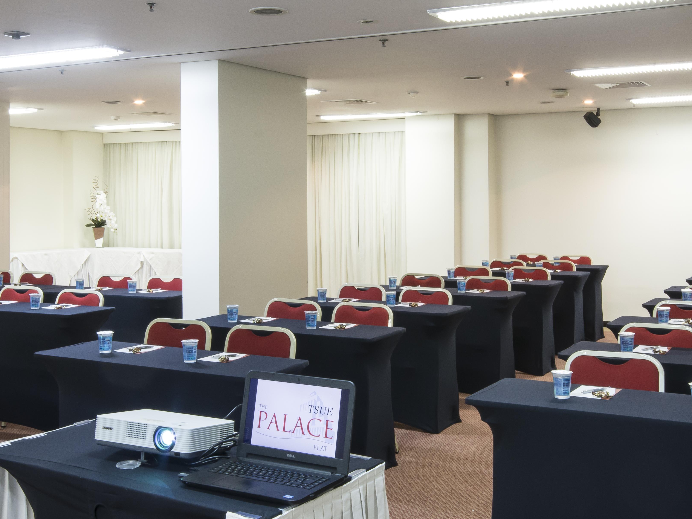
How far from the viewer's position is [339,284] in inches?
590

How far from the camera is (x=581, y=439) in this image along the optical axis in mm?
3224

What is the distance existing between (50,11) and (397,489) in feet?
13.6

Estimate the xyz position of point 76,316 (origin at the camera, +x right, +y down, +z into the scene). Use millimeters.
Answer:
(-1893, 398, 6148)

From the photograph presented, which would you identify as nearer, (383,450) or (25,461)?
(25,461)

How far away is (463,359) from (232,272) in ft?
8.27

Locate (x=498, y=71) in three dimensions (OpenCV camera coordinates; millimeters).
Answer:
(1579, -1941, 9430)

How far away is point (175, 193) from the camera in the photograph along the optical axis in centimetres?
1570

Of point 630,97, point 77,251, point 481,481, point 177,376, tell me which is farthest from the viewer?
point 77,251

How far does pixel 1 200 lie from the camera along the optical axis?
38.7 feet

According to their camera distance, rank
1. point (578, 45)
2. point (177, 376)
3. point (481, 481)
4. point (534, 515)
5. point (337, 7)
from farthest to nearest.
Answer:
point (578, 45) > point (337, 7) > point (481, 481) > point (177, 376) > point (534, 515)

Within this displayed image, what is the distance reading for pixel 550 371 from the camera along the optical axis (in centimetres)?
799

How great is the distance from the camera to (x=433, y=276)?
9206 mm

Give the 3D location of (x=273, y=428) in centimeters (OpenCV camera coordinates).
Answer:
(-21, 48, 250)

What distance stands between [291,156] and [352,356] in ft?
15.1

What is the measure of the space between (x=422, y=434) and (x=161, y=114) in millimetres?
8175

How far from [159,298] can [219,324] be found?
253 centimetres

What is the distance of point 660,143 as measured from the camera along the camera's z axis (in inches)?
521

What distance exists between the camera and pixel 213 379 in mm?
4326

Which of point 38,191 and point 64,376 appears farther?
point 38,191

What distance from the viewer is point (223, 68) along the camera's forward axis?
8.57m

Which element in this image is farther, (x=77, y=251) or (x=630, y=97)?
(x=77, y=251)

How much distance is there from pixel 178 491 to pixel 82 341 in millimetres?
4348
